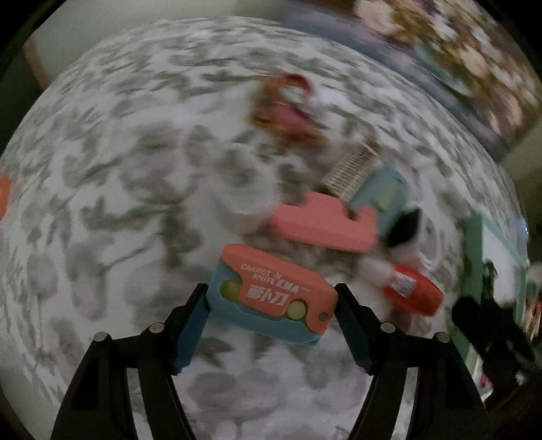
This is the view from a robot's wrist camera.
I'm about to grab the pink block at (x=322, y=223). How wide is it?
3.3 cm
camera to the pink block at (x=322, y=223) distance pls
12.5 cm
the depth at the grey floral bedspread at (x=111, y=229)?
12.4 cm
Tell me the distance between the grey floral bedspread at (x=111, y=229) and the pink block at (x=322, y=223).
15.2 cm
